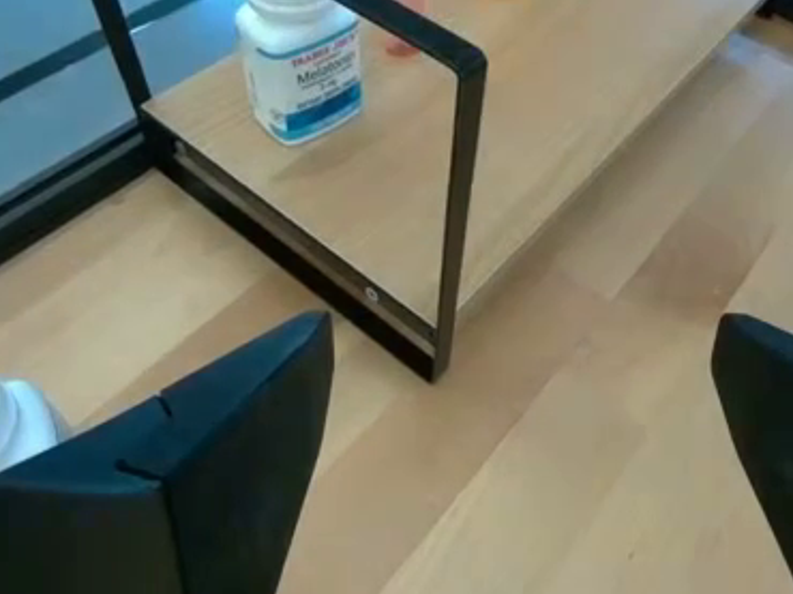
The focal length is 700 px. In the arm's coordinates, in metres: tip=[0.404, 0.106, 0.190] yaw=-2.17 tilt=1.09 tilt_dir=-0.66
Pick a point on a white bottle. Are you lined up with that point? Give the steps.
White bottle: pixel (298, 33)
Going straight down, the gripper lands: below the image
Offset right in the image ≈ -0.071 m
Offset up in the image ≈ 0.202 m
Image right, in the arm's axes = (cos(yaw), sin(yaw)) = (cos(-2.17), sin(-2.17)) = (-0.564, -0.826)
Image up, in the arm's axes = (-sin(yaw), cos(yaw)) = (0.826, -0.564)
Move = offset right × image right + offset up × image up = -0.071 × (-0.564, -0.826) + 0.202 × (0.826, -0.564) = (0.207, -0.055) m
Goal = tip + move = (0.404, 0.106) + (0.207, -0.055) = (0.611, 0.051) m
Length of the move = √(0.207² + (-0.055)²) = 0.214 m
Lined up (within 0.02 m)? 0.214 ≥ 0.02, so no
